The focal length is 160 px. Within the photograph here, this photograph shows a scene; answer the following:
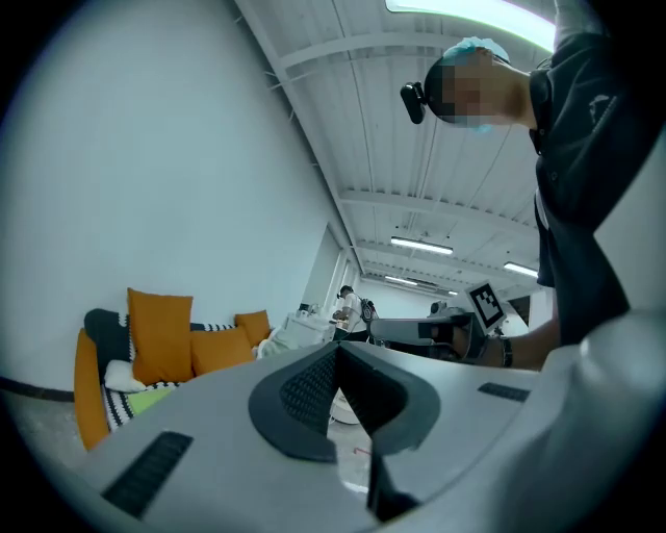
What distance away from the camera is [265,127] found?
1043 mm

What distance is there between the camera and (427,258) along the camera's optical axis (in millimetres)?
3438

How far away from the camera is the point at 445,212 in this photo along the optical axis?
1830 millimetres

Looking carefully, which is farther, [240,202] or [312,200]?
[312,200]

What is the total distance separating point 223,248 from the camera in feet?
3.366

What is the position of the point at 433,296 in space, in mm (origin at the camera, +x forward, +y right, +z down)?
(4826, 3413, 1055)

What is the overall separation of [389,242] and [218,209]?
11.339ft

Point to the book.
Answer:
(156, 397)

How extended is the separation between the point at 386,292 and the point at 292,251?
4283 millimetres

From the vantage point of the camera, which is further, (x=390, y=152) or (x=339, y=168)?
(x=339, y=168)

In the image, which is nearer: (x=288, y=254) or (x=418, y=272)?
(x=288, y=254)

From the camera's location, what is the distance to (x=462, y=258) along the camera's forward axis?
10.107ft

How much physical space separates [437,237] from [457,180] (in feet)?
4.839

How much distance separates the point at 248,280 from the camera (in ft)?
4.292

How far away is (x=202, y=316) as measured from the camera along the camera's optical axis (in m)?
0.922

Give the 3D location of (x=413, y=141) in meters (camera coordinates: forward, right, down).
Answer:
(1.267, 0.821, -1.284)

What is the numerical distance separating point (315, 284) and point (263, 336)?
1.860 metres

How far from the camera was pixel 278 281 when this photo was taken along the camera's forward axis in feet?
5.654
